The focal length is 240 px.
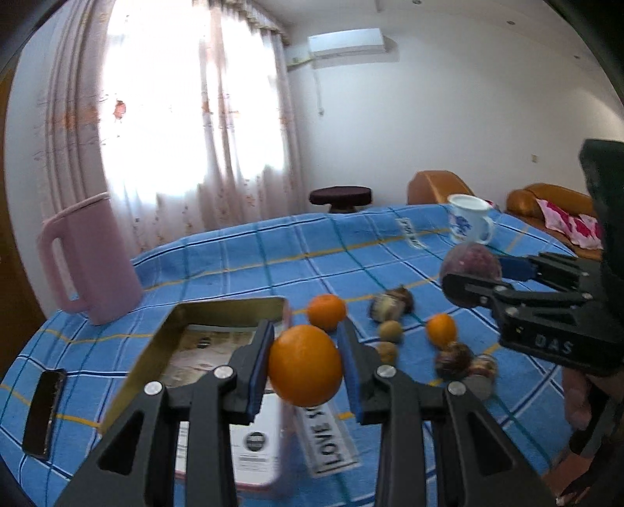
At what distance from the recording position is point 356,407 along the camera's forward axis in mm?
71

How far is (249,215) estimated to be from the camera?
1.724 m

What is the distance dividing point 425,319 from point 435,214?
354mm

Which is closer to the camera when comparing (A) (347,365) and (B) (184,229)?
(A) (347,365)

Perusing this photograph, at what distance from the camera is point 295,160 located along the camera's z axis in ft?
7.609

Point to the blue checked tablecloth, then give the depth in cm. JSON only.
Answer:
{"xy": [242, 257], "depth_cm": 44.8}

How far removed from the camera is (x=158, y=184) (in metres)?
1.019

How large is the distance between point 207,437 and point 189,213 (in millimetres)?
1362

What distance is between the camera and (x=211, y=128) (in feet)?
3.896

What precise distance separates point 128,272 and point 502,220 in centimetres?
81.7

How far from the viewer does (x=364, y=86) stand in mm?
1937

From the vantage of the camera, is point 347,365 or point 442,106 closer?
point 347,365

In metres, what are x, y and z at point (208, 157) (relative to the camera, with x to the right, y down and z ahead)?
(-0.584, -0.658, 1.249)

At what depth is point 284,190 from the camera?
2.199 meters

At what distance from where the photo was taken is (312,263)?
43.1cm

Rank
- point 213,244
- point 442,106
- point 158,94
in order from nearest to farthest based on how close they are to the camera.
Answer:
point 213,244 < point 158,94 < point 442,106

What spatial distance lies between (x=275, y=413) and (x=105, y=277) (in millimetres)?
356

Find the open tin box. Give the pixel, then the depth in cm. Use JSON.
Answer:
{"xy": [218, 312], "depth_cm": 27.3}

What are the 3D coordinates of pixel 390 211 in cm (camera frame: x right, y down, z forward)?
(19.6, -12.6, 51.1)
